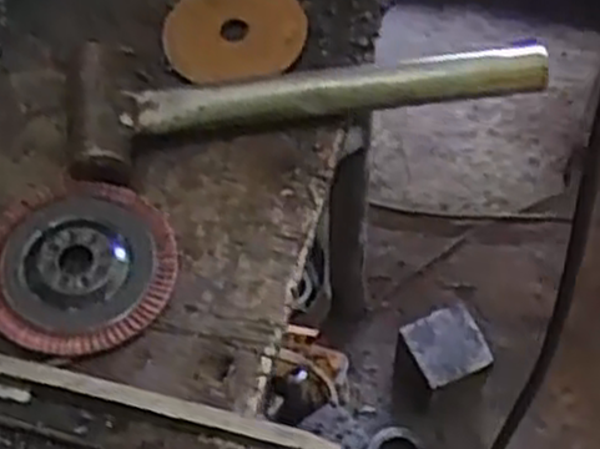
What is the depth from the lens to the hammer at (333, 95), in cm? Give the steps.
Edges: (66, 86), (543, 89)
Actual size across the line of sight: about 24.7 cm
Size in pixels = sqrt((543 - 66)^2 + (89 - 86)^2) = 477 px
Focal length: about 990 px
Depth = focal length * actual size / size in pixels = 990 * 24.7 / 477 = 51.3 cm
